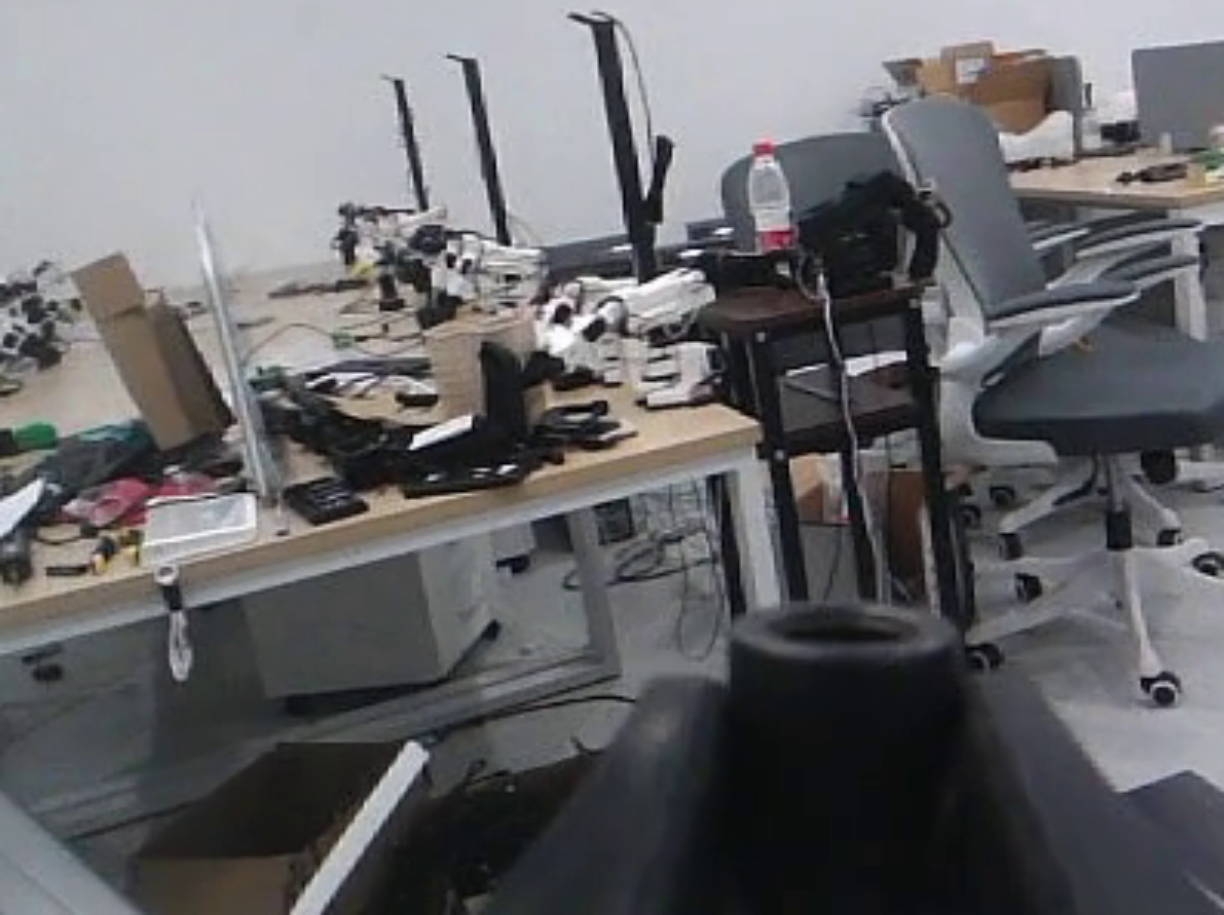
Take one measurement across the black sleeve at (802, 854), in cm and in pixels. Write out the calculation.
Physical size ≈ 1.5 cm
Opposite edges: (726, 852), (939, 859)
Apparent size = √((939 − 726)² + (859 − 852)²) = 213 px
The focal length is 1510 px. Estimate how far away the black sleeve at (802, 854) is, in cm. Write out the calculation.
Distance from the camera = focal length × physical size ÷ apparent size = 1510 × 1.5 ÷ 213 = 10.6 cm
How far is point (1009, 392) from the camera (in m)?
2.862
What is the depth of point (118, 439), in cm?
213.0
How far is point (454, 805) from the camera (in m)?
2.210
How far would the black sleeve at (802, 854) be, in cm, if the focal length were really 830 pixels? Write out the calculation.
Distance from the camera = focal length × physical size ÷ apparent size = 830 × 1.5 ÷ 213 = 5.8 cm
